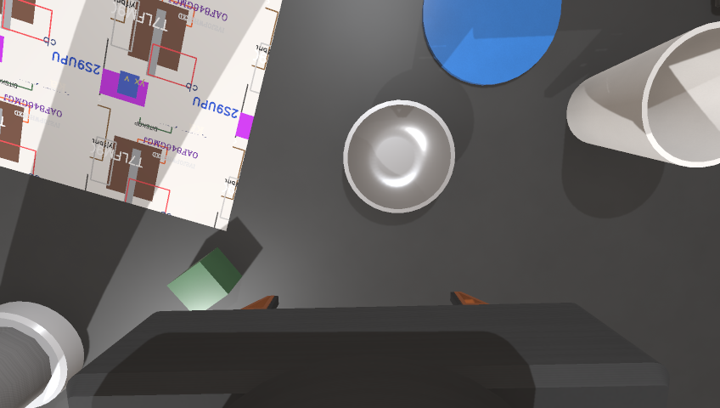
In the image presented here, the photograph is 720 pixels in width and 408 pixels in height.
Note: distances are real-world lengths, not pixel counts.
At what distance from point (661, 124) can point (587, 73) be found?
0.06 m

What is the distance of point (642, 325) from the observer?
287mm

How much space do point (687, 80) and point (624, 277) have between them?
16.0 cm

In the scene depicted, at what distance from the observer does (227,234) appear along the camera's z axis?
0.26 metres

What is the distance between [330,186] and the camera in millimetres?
256

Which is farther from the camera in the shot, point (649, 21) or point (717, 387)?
point (717, 387)

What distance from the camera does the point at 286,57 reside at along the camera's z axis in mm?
236

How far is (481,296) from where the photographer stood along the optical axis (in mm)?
278

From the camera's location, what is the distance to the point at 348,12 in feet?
0.76

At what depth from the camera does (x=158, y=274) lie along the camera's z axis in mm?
268

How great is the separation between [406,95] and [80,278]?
0.30m

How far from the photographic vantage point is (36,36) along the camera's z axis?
229 mm

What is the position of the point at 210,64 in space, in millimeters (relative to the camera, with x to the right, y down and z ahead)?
(-110, -102, 235)

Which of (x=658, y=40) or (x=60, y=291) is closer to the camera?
(x=658, y=40)

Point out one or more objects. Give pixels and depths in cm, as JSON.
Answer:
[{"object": "cup", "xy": [671, 104], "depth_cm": 22.0}, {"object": "coaster", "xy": [489, 36], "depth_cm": 23.2}, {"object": "block", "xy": [205, 281], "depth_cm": 23.6}, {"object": "bowl", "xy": [399, 156], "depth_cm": 24.8}]

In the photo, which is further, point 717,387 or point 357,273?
point 717,387

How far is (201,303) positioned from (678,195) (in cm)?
38.8

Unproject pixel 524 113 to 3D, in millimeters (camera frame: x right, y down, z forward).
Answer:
(126, -70, 248)
